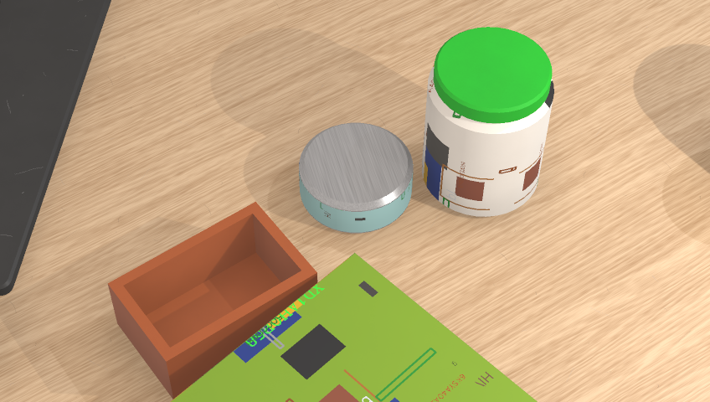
Which one is closer to the lens, the bin at (208, 294) or pixel (497, 19), in this image?
Options: the bin at (208, 294) | pixel (497, 19)
the bin at (208, 294)
Which is farther from the spot the photo was taken from, the jar at (486, 121) or pixel (643, 79)?
Options: pixel (643, 79) | the jar at (486, 121)
pixel (643, 79)
is the can at (356, 177) closer than 1300 mm to the camera
Options: No | Yes
Yes
Tell me which of pixel (682, 198) and pixel (297, 326) sits nearer to the lens.
Options: pixel (682, 198) | pixel (297, 326)
pixel (297, 326)
Is pixel (270, 293) less than 600 mm away from where the picture was taken?
Options: Yes | No
No
